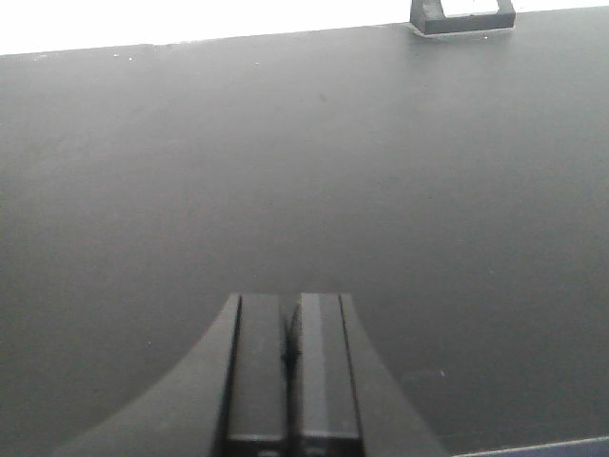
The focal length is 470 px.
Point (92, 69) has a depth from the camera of 0.742 m.
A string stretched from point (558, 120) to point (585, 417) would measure 0.351 m.
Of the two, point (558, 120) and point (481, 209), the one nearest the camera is point (481, 209).
